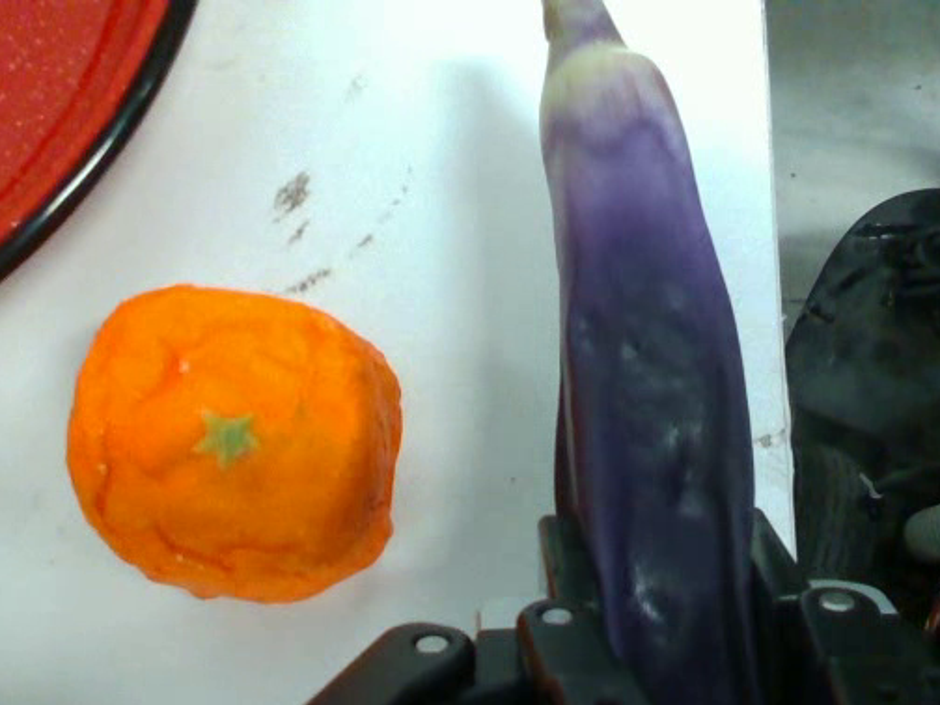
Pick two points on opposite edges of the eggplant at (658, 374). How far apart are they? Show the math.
True size ≈ 2.8 cm
Edge pixels: (562, 381), (741, 368)
Size in the image = √((741 − 562)² + (381 − 368)²) = 179 px
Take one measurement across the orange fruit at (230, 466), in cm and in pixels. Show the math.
True size ≈ 5.6 cm
Edge pixels: (218, 594), (248, 293)
Size in the image = √((248 − 218)² + (594 − 293)²) = 302 px
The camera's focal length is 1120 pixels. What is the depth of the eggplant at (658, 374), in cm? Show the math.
Depth = focal length × true size ÷ size in the image = 1120 × 2.8 ÷ 179 = 17.5 cm
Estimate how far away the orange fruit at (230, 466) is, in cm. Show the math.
Depth = focal length × true size ÷ size in the image = 1120 × 5.6 ÷ 302 = 20.8 cm
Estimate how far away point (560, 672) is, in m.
0.13
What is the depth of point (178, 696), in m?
0.23
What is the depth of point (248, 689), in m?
0.23
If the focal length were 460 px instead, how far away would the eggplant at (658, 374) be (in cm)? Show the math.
Depth = focal length × true size ÷ size in the image = 460 × 2.8 ÷ 179 = 7.2 cm
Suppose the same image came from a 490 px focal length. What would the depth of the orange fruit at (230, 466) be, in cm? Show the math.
Depth = focal length × true size ÷ size in the image = 490 × 5.6 ÷ 302 = 9.1 cm
